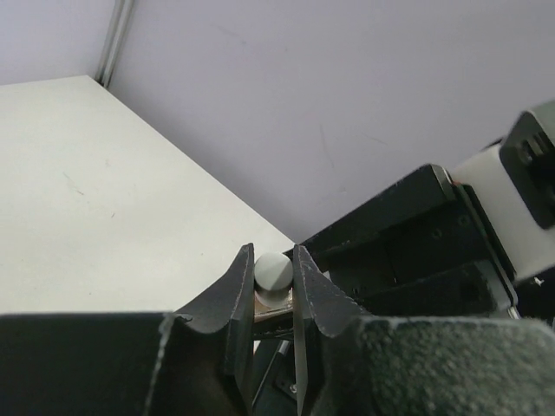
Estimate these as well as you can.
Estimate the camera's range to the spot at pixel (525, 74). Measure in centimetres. 59.0
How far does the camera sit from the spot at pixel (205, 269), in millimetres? 635
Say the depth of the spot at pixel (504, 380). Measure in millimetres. 31
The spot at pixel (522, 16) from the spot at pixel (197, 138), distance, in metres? 0.698
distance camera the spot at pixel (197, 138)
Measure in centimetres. 86.4
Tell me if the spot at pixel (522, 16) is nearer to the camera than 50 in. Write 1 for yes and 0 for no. 1
